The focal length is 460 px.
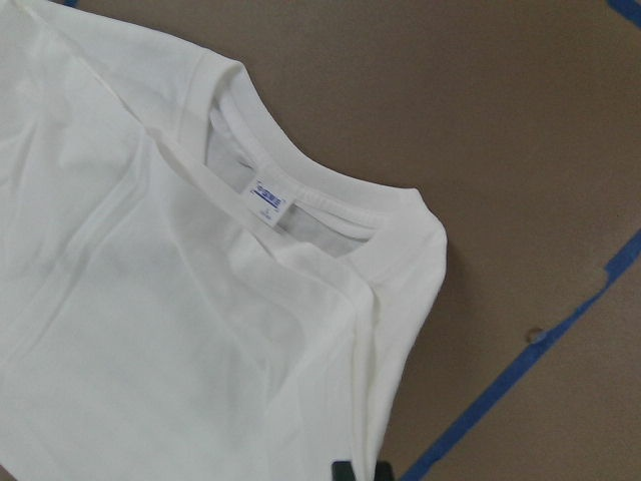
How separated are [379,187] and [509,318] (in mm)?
114

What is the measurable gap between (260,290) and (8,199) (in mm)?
221

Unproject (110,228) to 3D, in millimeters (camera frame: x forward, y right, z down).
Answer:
(334, -152, -7)

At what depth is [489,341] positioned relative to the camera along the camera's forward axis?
0.289m

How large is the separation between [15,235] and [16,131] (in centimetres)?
8.0

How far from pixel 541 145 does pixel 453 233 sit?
0.073 meters

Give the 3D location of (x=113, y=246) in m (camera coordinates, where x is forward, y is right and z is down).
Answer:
(0.333, -0.150, 0.005)

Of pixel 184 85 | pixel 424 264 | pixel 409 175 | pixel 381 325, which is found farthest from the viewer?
pixel 184 85

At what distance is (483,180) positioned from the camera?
11.18 inches

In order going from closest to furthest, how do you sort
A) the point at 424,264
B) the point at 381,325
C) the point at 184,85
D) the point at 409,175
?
the point at 381,325 → the point at 424,264 → the point at 409,175 → the point at 184,85

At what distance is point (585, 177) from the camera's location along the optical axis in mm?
272

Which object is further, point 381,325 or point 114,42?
point 114,42

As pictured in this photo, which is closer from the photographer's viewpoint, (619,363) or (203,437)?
(619,363)

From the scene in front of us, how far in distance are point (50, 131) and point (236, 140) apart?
0.148 meters

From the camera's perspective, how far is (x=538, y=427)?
28.6 centimetres

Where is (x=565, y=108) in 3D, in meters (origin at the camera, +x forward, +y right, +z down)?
(0.273, 0.144, -0.077)

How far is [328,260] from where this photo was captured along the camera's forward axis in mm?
291

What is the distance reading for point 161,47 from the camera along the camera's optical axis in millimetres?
317

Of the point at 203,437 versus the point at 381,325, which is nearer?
the point at 381,325

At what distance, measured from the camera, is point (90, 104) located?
0.335 meters

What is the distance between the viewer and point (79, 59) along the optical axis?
0.335 metres

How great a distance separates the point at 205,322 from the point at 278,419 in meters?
0.083

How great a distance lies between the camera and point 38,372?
0.359 m
